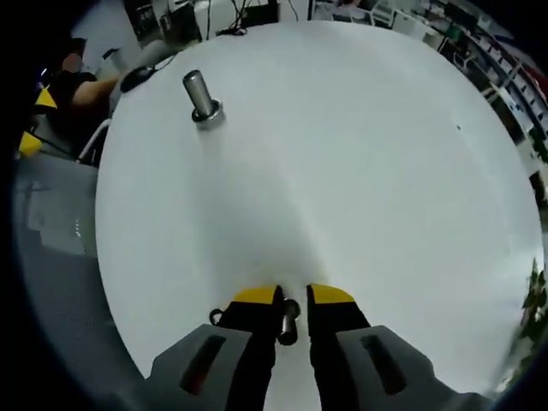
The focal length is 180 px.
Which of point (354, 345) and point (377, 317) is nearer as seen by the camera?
point (354, 345)

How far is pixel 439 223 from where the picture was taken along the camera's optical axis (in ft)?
0.45

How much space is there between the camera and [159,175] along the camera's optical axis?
0.513 ft

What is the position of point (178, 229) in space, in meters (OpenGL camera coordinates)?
(-0.096, -0.022, -0.139)

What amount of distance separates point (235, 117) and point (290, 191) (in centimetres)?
10.6

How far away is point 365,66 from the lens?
8.62 inches

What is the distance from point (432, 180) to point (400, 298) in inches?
5.14

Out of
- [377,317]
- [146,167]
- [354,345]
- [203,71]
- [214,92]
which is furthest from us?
[203,71]

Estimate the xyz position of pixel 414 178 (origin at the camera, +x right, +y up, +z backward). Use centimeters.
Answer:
(13.3, 2.7, -15.3)

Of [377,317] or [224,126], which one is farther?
[224,126]

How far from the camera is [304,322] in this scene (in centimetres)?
11.5

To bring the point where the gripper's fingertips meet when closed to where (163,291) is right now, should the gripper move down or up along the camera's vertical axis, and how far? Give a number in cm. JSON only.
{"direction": "down", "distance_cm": 2.3}

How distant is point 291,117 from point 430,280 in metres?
0.22

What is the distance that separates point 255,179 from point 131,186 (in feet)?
0.51

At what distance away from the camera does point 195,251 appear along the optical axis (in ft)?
0.44

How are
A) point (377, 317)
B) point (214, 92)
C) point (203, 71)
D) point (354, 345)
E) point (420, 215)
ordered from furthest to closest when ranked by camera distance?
1. point (203, 71)
2. point (214, 92)
3. point (420, 215)
4. point (377, 317)
5. point (354, 345)

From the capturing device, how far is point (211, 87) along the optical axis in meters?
0.20

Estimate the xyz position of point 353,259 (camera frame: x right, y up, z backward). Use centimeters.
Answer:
(5.2, -4.3, -13.1)

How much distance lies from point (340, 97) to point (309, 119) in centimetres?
6.1

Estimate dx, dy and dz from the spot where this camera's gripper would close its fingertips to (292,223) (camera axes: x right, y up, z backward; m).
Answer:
(-0.007, 0.040, -0.013)

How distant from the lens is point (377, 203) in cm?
14.5

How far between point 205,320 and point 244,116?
202 millimetres

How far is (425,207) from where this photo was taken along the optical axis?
0.468 feet

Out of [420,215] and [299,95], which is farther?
[299,95]

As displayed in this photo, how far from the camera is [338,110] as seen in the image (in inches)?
7.03

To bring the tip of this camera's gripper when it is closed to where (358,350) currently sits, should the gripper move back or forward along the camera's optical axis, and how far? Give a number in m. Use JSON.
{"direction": "back", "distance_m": 0.085}

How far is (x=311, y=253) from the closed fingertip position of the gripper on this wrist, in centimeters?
2.1
